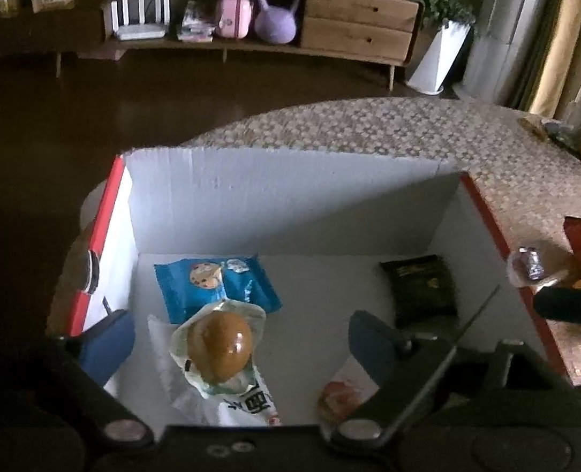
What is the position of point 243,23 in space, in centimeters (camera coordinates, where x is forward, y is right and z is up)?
(148.5, -17.5, 87.9)

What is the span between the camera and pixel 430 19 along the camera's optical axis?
4.889 feet

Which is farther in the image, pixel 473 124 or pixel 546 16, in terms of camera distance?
pixel 546 16

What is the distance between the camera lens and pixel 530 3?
4.436 ft

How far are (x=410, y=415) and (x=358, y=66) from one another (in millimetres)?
1988

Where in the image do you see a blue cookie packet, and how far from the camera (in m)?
[216, 287], 0.284 m

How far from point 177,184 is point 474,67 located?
1.947m

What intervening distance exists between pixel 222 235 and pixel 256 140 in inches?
7.63

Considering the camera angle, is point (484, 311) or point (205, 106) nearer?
point (484, 311)

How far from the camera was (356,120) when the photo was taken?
21.85 inches

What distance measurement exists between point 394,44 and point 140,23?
1146mm

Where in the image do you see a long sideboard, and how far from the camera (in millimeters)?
(360, 19), 1491 millimeters

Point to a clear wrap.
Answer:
(221, 348)

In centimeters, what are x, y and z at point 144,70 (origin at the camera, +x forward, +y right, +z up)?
(159.0, -63.9, 74.2)

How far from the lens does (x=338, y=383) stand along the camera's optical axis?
259 mm

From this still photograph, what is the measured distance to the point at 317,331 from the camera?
0.313 meters

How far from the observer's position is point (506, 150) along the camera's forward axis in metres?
0.582

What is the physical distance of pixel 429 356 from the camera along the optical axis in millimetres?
96

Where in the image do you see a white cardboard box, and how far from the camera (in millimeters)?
(285,190), 311 millimeters

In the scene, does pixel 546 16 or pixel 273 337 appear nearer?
pixel 273 337

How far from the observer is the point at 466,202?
310 millimetres

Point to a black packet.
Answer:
[422, 289]
